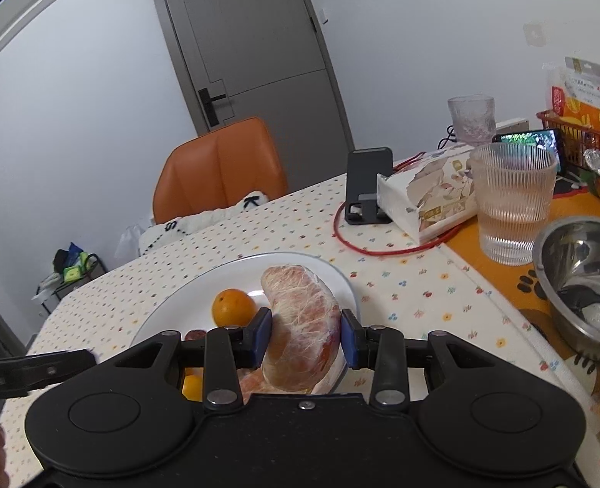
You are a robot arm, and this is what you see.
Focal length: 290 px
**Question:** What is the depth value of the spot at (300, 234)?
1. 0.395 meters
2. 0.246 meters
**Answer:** 1.

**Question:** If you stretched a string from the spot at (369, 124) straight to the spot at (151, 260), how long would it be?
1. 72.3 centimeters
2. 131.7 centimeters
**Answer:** 2.

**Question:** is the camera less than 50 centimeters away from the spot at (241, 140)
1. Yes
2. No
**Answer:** 2.

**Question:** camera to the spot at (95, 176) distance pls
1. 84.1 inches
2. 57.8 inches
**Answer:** 2.

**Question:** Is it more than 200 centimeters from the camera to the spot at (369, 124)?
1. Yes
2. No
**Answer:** 2.

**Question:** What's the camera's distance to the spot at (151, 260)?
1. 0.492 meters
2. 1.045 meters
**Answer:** 1.

